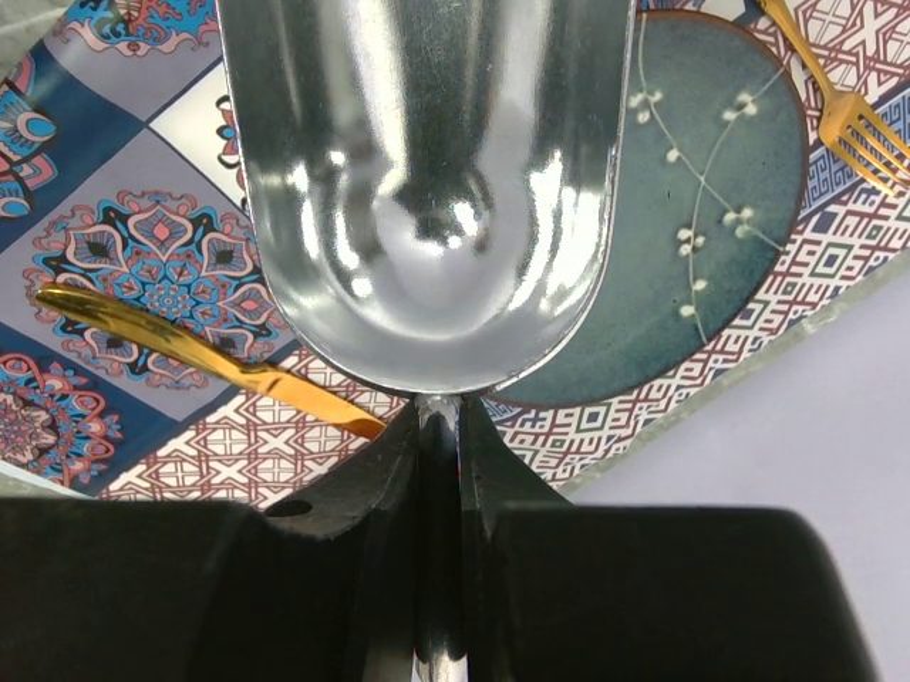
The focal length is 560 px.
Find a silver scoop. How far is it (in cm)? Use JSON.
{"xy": [431, 141], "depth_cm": 10.3}
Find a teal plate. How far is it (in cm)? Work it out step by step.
Position in the image: (713, 166)
Edge pixels: (613, 395), (748, 34)
Size in pixels = √((748 - 613)² + (395 - 34)²) = 385 px
True size ≈ 19.9 cm
Distance from the camera = focal length × true size / size in pixels = 560 × 19.9 / 385 = 28.9 cm
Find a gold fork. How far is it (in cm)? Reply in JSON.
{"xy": [850, 128], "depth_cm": 29.7}
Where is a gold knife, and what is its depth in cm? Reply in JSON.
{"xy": [118, 318], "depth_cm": 25.5}
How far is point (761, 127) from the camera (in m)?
0.264
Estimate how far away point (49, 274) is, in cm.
23.8
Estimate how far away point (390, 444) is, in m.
0.105
